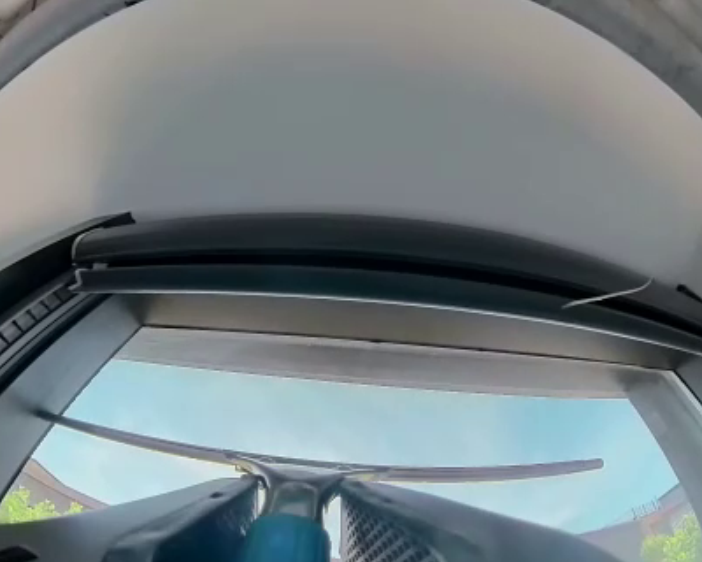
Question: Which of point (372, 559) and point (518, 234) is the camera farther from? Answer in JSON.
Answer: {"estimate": "point (518, 234)"}

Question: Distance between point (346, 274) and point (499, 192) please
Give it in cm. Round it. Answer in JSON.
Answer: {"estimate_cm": 21}

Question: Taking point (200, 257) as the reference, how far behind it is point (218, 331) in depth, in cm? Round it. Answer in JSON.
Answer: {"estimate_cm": 6}

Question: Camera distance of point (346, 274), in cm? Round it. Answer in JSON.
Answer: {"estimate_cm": 16}

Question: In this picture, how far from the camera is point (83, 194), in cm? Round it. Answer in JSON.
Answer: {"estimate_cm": 25}

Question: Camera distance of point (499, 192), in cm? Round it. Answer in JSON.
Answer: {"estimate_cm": 28}

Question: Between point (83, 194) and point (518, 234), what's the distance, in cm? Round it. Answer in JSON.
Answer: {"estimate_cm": 53}

